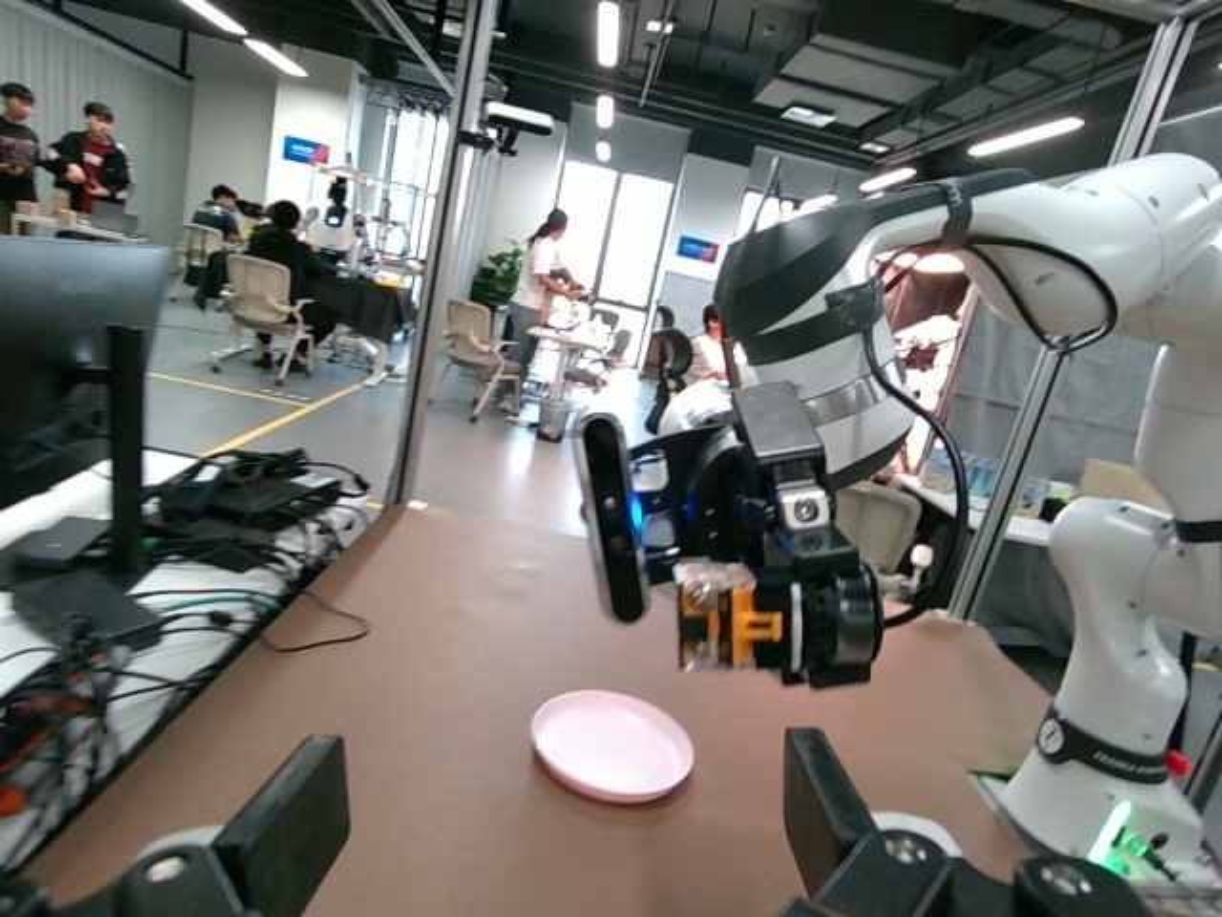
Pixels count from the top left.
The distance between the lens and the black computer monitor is 88.1 cm.
